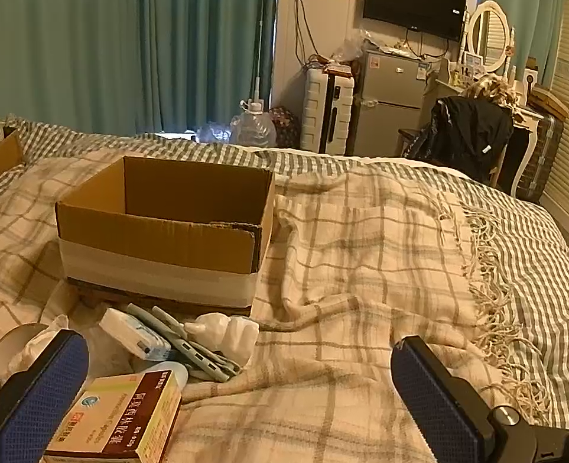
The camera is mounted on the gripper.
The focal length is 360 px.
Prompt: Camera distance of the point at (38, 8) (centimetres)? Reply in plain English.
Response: The estimated depth of the point at (38, 8) from the camera is 96.8 centimetres.

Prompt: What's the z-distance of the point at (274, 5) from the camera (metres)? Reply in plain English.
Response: The depth of the point at (274, 5) is 2.089 metres.

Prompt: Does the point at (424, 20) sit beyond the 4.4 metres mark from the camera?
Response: No

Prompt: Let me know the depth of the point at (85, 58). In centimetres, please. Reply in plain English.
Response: The range from the camera to the point at (85, 58) is 145.7 centimetres.

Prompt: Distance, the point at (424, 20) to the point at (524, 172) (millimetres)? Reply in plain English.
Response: The distance from the point at (424, 20) to the point at (524, 172) is 1296 millimetres.

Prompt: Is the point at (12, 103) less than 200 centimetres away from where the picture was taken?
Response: Yes

